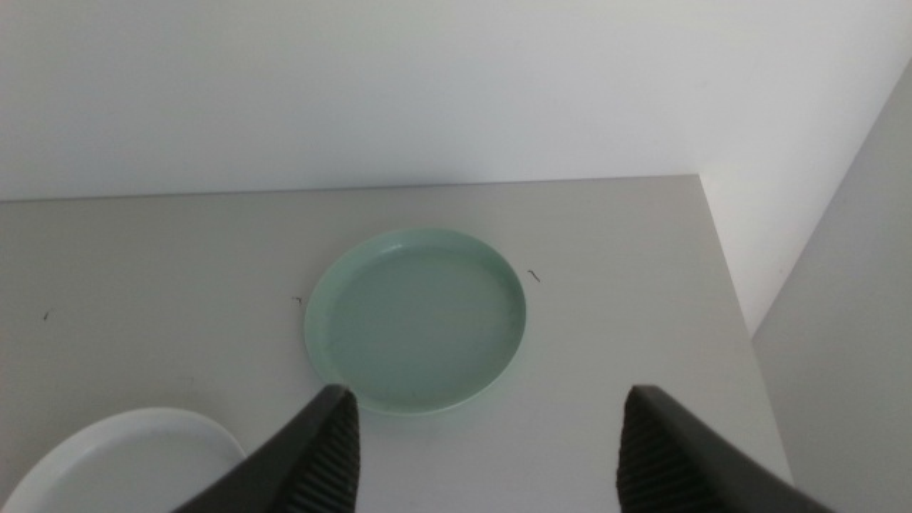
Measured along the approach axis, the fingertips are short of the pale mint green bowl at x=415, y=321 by 39.4 cm.
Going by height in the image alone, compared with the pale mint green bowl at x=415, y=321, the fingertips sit lower.
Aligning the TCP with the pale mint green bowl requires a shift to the left.
